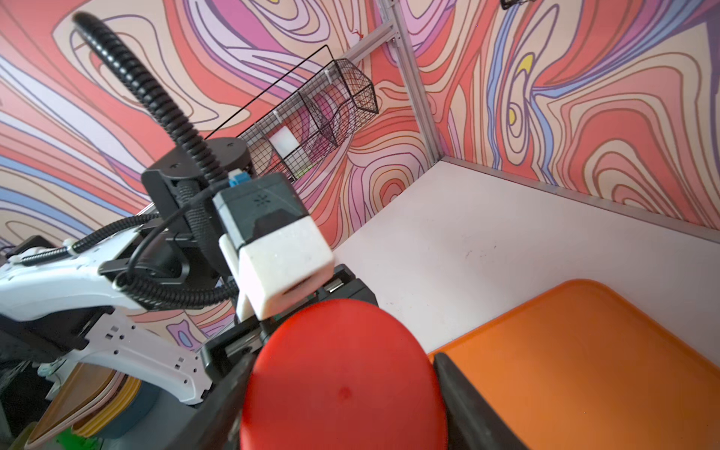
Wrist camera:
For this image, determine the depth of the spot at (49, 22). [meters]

Approximately 0.446 m

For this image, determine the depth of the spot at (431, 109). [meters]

Approximately 0.777 m

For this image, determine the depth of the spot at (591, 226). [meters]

Approximately 0.450 m

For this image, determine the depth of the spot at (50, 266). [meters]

Approximately 0.245 m

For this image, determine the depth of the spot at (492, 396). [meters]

Approximately 0.360 m

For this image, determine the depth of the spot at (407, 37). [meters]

Approximately 0.670 m

